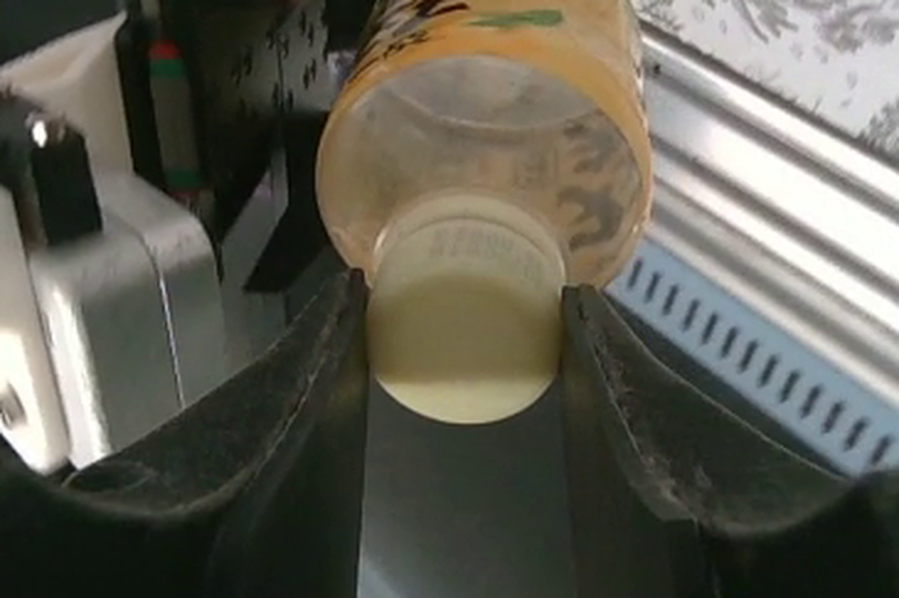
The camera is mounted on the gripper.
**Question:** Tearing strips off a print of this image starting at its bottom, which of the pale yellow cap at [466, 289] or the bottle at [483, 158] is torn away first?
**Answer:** The pale yellow cap.

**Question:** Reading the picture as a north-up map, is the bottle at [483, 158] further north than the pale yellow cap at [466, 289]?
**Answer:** Yes.

